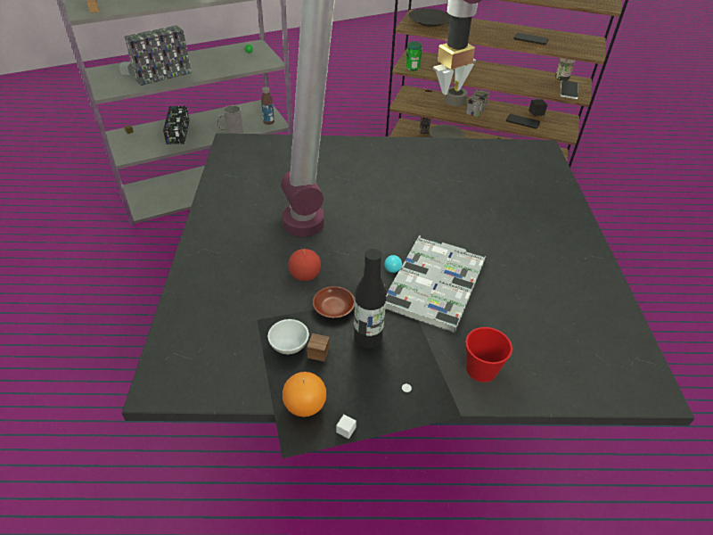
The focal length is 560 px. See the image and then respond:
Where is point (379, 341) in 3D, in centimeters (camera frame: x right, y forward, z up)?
(4.6, 112.7, -14.9)

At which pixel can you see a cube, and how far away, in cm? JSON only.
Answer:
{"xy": [346, 426], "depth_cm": 97.1}

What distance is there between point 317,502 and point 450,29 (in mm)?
1248

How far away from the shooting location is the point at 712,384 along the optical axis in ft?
6.089

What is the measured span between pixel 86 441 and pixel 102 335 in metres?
0.408

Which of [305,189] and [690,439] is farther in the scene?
[690,439]

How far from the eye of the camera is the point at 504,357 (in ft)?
3.491

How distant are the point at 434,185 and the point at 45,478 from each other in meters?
1.363

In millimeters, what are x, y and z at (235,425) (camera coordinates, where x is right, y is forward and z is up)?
(-369, 1700, -483)

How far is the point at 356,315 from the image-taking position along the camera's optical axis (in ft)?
3.540

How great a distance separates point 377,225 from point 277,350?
0.469 m

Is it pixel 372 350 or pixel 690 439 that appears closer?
pixel 372 350

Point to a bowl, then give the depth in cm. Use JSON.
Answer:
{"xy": [333, 301], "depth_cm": 121.2}

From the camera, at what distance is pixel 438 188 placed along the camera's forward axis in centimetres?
153.1

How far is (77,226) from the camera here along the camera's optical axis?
92.56 inches

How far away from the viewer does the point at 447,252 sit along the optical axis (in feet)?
4.318

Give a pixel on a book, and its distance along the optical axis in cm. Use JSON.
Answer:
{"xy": [435, 283], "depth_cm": 124.2}

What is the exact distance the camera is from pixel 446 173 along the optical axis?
62.39 inches

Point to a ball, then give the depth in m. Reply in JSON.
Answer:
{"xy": [393, 264], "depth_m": 1.260}

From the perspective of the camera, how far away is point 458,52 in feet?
3.988

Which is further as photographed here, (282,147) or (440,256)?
(282,147)
